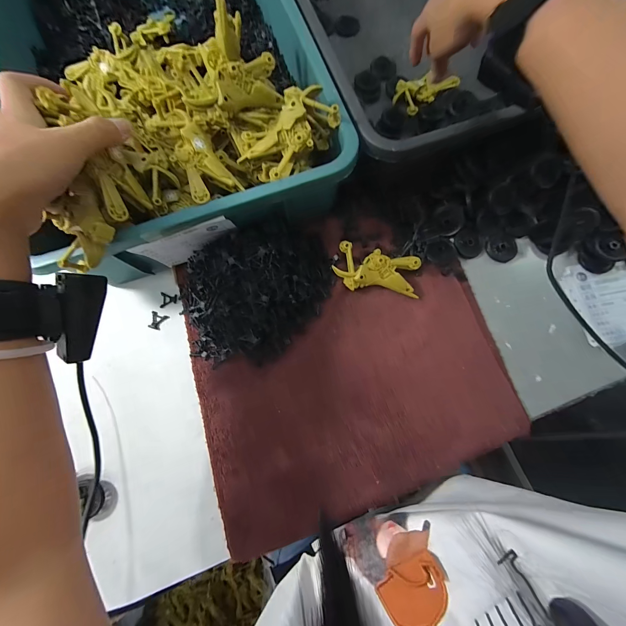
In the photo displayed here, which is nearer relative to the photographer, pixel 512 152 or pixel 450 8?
pixel 450 8

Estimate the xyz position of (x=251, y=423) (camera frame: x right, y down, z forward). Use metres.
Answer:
(-0.070, 0.126, 0.311)

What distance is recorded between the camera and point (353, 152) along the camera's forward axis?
27.5 cm

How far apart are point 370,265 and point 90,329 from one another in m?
0.28

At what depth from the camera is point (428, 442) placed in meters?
0.30

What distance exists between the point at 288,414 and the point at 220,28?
0.40 metres

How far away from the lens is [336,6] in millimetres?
460

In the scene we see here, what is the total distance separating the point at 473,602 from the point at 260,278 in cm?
28.1

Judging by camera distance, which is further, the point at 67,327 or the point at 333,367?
the point at 333,367

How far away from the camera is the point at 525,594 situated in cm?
14.6

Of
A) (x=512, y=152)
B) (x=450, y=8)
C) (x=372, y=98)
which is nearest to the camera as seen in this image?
(x=450, y=8)

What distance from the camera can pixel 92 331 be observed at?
0.733 feet

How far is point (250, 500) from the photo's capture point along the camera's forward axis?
0.29 metres

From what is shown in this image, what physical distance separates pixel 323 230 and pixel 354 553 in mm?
317

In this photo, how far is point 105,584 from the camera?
277 mm

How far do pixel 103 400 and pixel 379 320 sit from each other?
328 millimetres

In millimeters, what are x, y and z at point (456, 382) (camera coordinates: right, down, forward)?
(165, 80, 314)

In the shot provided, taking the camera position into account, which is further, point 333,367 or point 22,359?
point 333,367

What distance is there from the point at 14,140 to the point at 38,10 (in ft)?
1.58

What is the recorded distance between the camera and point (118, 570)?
11.16 inches

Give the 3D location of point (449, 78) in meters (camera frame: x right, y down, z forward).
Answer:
(0.201, -0.345, 0.402)

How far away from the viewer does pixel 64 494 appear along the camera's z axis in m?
0.18

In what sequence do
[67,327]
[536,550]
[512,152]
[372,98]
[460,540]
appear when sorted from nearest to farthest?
[536,550]
[460,540]
[67,327]
[512,152]
[372,98]
